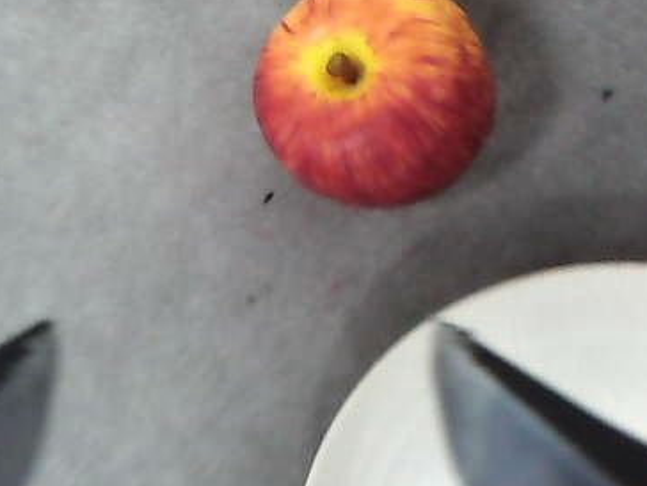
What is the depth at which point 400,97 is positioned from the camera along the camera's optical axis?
0.724 feet

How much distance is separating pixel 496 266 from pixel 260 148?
9.7 centimetres

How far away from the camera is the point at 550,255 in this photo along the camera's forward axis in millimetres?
266

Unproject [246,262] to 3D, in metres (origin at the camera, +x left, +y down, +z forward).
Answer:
(0.029, 0.007, 0.300)

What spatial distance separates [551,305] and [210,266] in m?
0.12

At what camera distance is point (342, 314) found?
28.6cm

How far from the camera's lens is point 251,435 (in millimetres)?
293

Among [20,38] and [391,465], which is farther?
[20,38]

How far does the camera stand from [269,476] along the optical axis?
29.0 centimetres

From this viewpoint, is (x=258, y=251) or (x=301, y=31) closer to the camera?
(x=301, y=31)

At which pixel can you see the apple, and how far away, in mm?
[375,89], 222 mm

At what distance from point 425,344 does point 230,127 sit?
0.375 feet

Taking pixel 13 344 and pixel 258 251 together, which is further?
pixel 258 251

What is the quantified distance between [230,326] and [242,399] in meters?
0.03

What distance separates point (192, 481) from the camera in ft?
0.98

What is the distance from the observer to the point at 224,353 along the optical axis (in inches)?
11.78

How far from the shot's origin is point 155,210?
0.31 meters

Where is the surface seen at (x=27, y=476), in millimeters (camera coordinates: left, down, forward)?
(42, 33, 115)
